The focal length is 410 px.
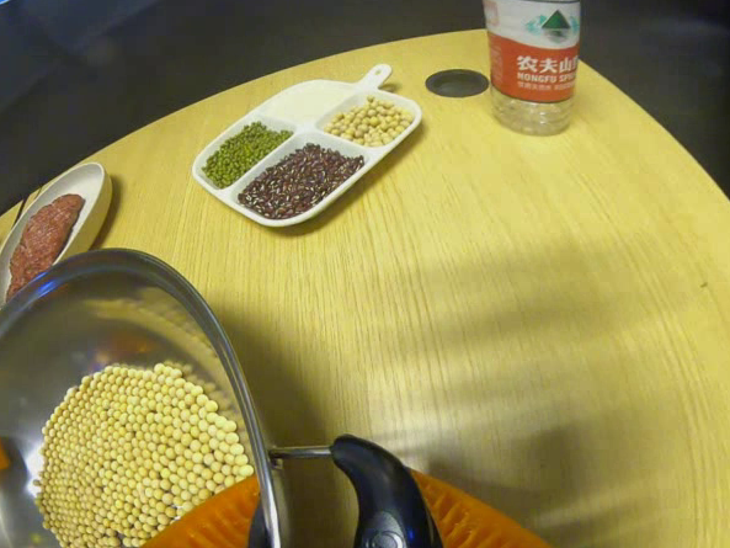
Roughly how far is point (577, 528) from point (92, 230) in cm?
43.7

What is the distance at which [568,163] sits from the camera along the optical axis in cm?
23.3

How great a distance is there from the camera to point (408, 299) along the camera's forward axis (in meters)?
0.204

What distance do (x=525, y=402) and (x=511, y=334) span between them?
0.124 ft

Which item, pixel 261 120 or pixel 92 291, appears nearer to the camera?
pixel 92 291

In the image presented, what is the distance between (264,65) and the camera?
0.421 m

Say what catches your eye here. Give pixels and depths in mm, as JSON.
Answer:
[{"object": "table", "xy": [541, 290], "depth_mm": 189}, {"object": "pot", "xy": [48, 351], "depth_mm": 194}, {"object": "divided bean tray", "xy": [307, 154], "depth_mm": 280}]

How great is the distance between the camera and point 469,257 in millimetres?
210

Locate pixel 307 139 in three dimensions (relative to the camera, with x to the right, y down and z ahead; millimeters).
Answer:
(-43, -119, 290)

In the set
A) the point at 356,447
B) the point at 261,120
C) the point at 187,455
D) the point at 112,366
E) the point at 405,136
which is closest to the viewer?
the point at 356,447

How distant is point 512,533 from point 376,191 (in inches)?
8.97

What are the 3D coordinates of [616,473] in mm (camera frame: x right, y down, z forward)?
(113, 95, 127)

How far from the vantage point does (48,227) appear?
13.11 inches

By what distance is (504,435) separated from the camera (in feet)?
0.503

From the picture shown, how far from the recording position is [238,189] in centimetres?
27.1

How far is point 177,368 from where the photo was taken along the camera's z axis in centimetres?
19.8

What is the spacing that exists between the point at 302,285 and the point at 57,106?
506 mm

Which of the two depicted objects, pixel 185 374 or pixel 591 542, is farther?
pixel 185 374
